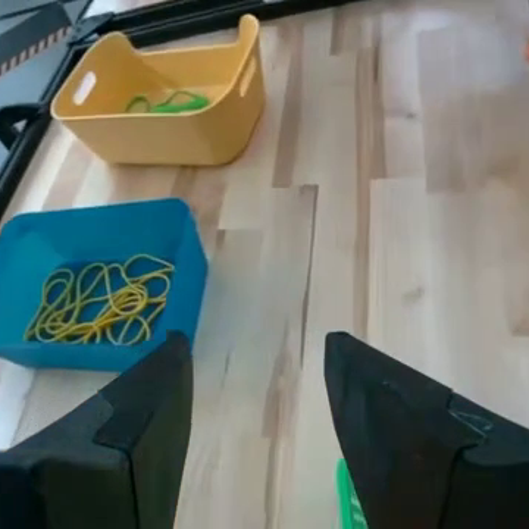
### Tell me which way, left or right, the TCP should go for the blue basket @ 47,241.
left

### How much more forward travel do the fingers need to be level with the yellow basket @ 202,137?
35.2 centimetres

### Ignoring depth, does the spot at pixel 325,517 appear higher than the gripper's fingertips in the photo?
no

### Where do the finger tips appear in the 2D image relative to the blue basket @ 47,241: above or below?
below

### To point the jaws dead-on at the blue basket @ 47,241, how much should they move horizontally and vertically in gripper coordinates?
left by 17.0 centimetres; down by 7.3 centimetres

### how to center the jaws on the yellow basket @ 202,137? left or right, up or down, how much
left by 2.5 centimetres; up by 2.0 centimetres

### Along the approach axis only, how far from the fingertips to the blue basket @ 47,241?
33.0 centimetres

